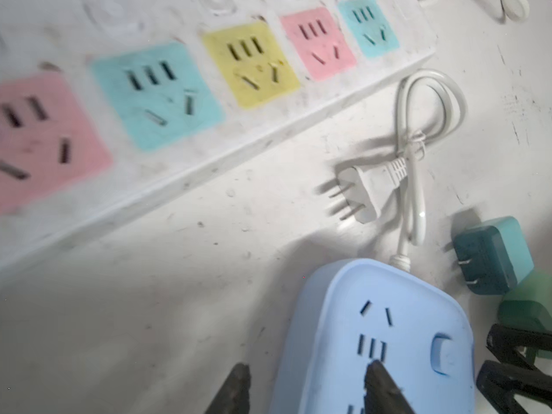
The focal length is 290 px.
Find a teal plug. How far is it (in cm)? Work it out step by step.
Pixel: (492, 249)
Edge pixels: (461, 269), (527, 246)
Apparent size = sqrt((527 - 461)^2 + (269 - 246)^2) = 70 px
True size ≈ 4.9 cm
Distance = focal length * true size / apparent size = 290 * 4.9 / 70 = 20.3 cm
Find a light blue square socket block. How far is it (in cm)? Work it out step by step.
Pixel: (156, 90)
Edge pixels: (118, 114), (197, 68)
Apparent size = sqrt((197 - 118)^2 + (114 - 68)^2) = 91 px
True size ≈ 3.4 cm
Distance = focal length * true size / apparent size = 290 * 3.4 / 91 = 10.8 cm
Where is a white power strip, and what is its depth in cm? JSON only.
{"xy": [28, 169], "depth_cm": 8.5}
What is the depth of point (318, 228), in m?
0.161
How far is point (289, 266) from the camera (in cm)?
14.9
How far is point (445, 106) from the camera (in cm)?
24.3
